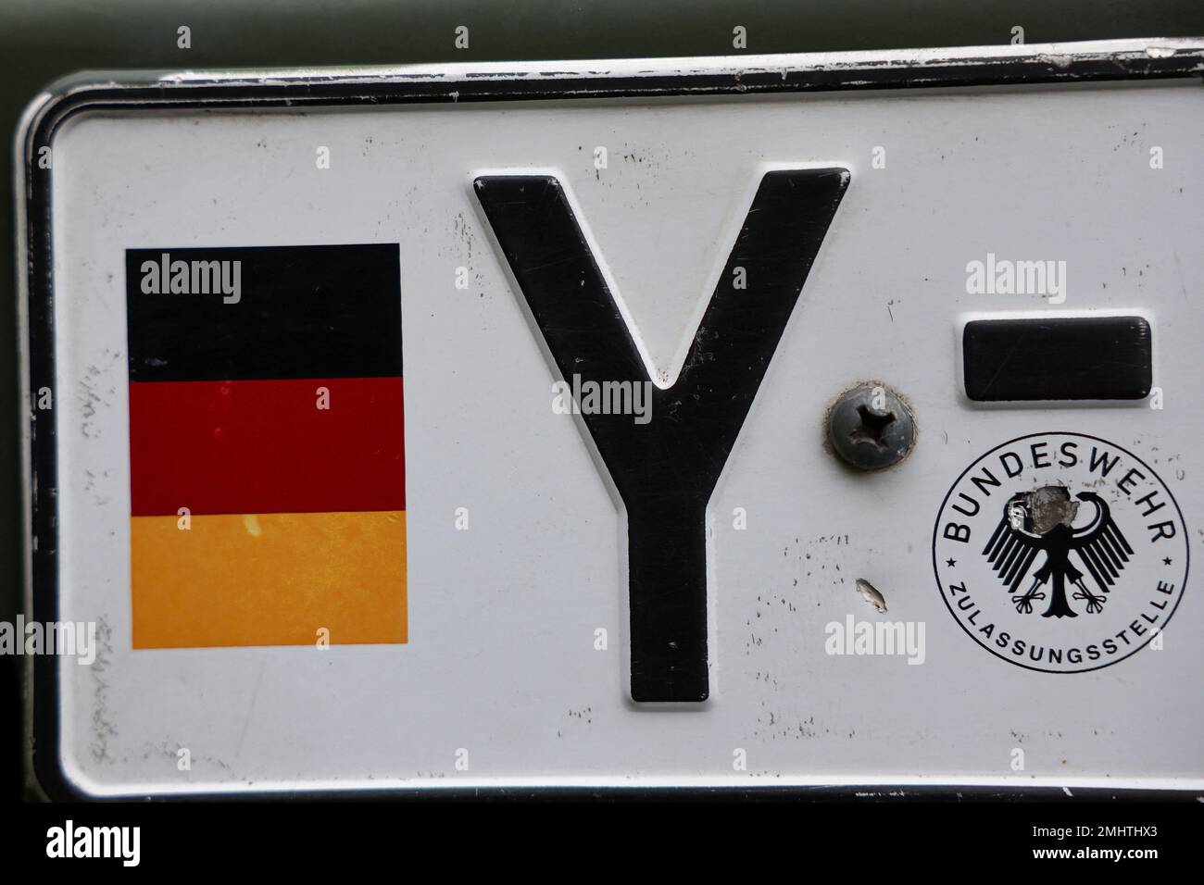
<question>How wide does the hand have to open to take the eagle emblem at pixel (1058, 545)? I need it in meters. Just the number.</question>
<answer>0.019</answer>
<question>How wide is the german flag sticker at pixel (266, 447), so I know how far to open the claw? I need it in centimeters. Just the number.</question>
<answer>4.0</answer>
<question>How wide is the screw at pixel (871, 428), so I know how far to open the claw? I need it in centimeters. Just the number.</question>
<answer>1.3</answer>
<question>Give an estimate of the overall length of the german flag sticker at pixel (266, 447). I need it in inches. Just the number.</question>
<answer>2.3</answer>
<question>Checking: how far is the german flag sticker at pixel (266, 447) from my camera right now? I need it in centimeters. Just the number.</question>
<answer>19.6</answer>
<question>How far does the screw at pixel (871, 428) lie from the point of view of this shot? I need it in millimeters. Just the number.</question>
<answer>192</answer>
